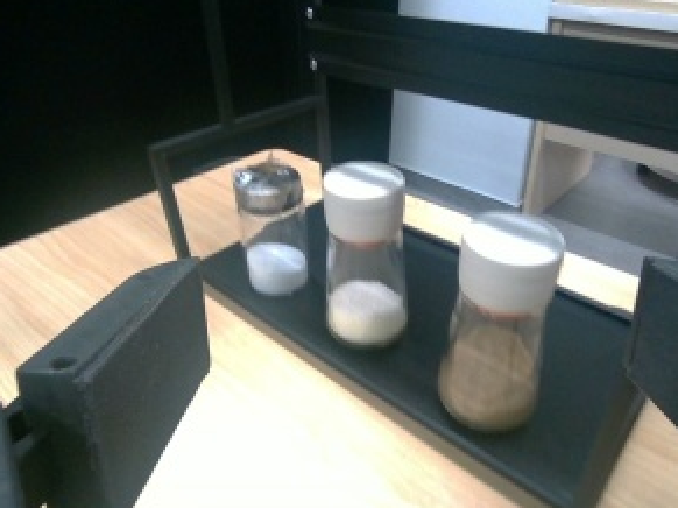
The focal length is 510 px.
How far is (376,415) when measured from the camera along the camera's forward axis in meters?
0.371

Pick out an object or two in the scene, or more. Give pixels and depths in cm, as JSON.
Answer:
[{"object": "brown-spice jar", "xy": [499, 322], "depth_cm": 28.2}, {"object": "metal-capped shaker", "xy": [271, 227], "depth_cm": 43.1}]

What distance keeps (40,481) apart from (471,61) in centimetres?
40.2

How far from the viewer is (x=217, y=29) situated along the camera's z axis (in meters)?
0.433

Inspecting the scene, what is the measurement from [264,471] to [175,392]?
0.280 m

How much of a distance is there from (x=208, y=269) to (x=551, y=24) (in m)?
1.361

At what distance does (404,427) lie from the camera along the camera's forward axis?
35.9 centimetres

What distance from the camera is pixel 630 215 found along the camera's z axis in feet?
6.029

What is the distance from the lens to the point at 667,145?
0.324m

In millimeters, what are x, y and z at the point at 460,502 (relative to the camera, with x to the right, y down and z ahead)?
(76, 155, 312)

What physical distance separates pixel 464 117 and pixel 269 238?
1517 millimetres

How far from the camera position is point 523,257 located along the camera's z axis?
0.855ft

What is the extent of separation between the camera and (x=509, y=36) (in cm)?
36.4

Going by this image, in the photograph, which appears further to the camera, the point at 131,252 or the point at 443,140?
the point at 443,140

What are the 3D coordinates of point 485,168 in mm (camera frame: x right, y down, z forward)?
(538, -311, 1816)

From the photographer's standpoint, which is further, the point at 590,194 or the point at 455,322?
the point at 590,194

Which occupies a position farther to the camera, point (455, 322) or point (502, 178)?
point (502, 178)

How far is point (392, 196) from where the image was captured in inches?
12.92
